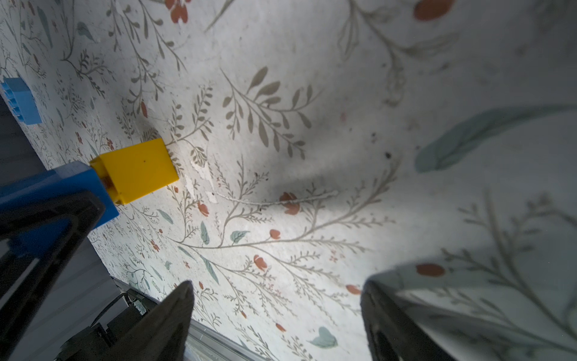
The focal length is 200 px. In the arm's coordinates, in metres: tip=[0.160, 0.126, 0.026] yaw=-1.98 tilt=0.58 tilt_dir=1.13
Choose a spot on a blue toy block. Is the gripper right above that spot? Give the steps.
Blue toy block: pixel (71, 178)
Spot straight below the gripper: (303, 259)
Gap right in the image ≈ -0.113 m
Gap up in the image ≈ 0.038 m
Image right, in the arm's axes = (cos(yaw), sin(yaw)) = (cos(-1.98), sin(-1.98)) = (-0.398, -0.917)
Image up, in the arm's axes = (-sin(yaw), cos(yaw)) = (0.917, -0.398)
Move = gap right · image right + gap up · image up = -0.113 · (-0.398, -0.917) + 0.038 · (0.917, -0.398) = (0.080, 0.088) m
Target = tip + move = (0.160, 0.126) + (0.080, 0.088) = (0.240, 0.214) m
Distance to move = √(0.080² + 0.088²) = 0.119 m
Lined up (within 0.02 m)? 0.119 ≥ 0.02, so no
